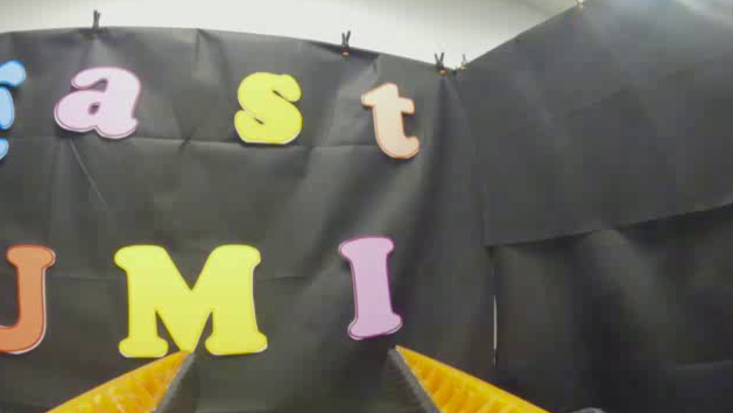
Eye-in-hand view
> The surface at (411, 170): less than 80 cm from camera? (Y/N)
N
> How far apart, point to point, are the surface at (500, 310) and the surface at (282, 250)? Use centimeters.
68.1 cm
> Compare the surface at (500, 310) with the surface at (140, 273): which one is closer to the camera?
The surface at (140, 273)
